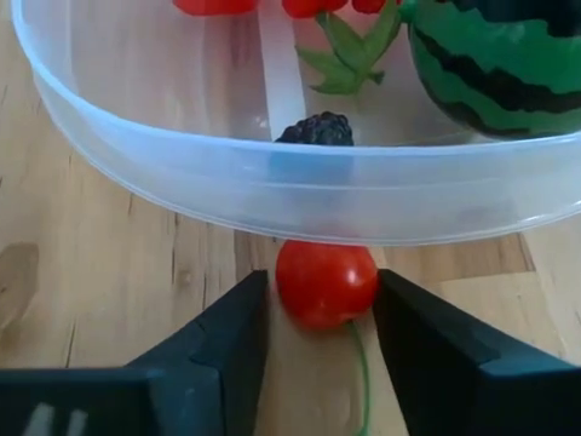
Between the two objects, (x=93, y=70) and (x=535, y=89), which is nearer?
(x=535, y=89)

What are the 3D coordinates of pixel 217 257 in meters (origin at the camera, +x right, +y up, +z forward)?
(-0.022, -0.012, 0.116)

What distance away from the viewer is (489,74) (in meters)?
0.089

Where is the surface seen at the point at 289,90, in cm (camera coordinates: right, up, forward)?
(0.0, 4.4, 13.4)

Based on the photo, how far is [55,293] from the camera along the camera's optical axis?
0.361 feet

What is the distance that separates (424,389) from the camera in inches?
2.97

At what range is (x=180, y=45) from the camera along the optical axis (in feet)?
0.474

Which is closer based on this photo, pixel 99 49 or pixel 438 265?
pixel 438 265

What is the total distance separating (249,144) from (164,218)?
0.204 ft

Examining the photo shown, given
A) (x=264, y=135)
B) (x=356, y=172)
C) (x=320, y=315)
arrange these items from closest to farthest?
1. (x=356, y=172)
2. (x=320, y=315)
3. (x=264, y=135)

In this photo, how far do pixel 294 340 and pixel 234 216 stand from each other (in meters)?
0.044

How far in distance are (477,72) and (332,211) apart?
4.9cm

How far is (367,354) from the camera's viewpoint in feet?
0.348

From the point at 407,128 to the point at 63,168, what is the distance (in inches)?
4.41

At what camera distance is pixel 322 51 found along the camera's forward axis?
0.135 metres

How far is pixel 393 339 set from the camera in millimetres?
90

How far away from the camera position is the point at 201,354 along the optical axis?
62 mm

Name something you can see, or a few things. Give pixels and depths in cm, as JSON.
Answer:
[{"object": "dark berry", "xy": [317, 128], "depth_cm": 9.9}, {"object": "red cherry", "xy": [326, 282], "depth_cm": 9.9}, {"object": "striped green ball", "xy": [544, 55], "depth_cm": 8.1}]
